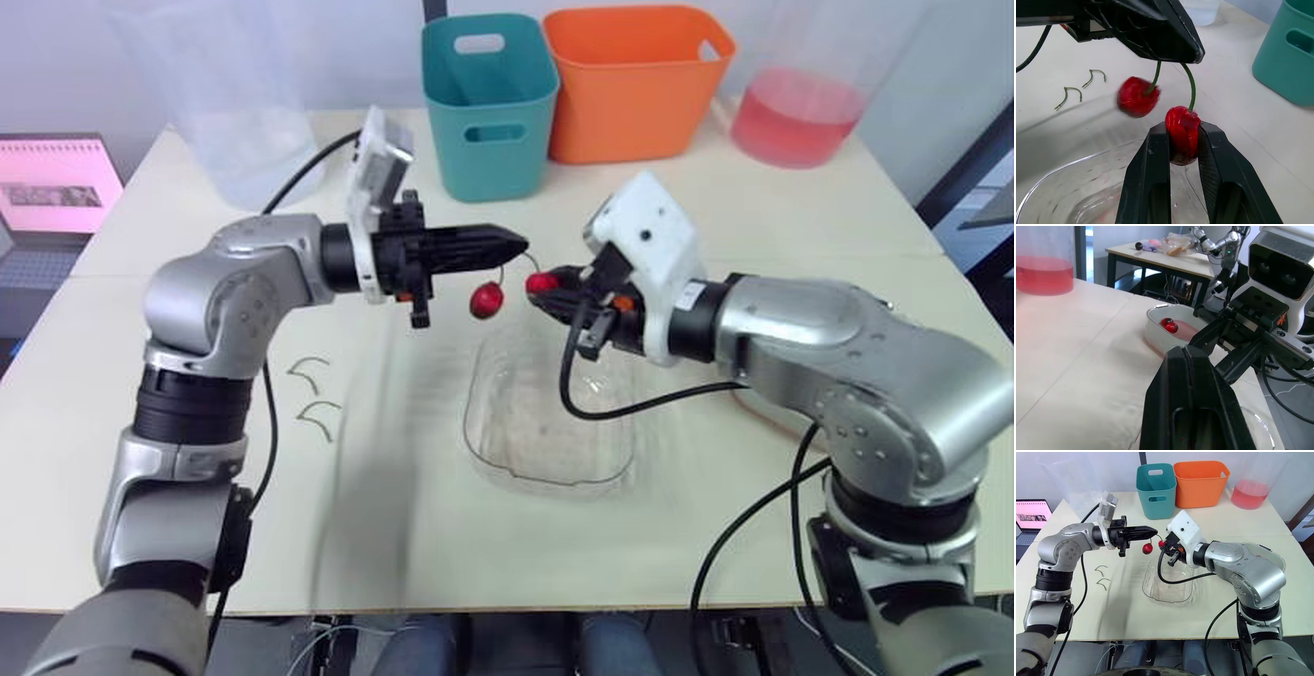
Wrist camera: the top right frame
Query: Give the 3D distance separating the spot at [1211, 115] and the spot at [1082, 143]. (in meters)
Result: 0.214
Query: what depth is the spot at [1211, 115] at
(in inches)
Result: 12.5
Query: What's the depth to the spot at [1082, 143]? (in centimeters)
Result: 26.6
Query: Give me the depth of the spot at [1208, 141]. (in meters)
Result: 0.072
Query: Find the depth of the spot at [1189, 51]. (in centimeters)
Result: 6.8
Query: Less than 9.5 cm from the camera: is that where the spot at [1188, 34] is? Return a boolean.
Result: true
